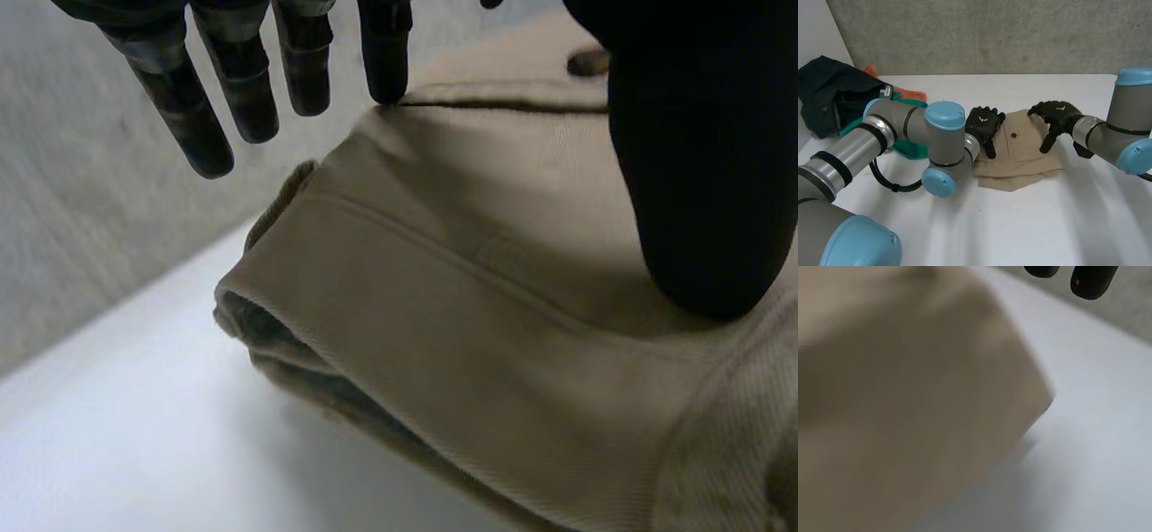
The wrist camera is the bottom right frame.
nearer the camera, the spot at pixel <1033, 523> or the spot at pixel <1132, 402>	the spot at pixel <1033, 523>
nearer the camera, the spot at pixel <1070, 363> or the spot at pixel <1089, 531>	the spot at pixel <1089, 531>
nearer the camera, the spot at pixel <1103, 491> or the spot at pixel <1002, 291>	the spot at pixel <1103, 491>
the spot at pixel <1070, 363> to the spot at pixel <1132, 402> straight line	0.061 m
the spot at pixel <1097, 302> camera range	0.572 m
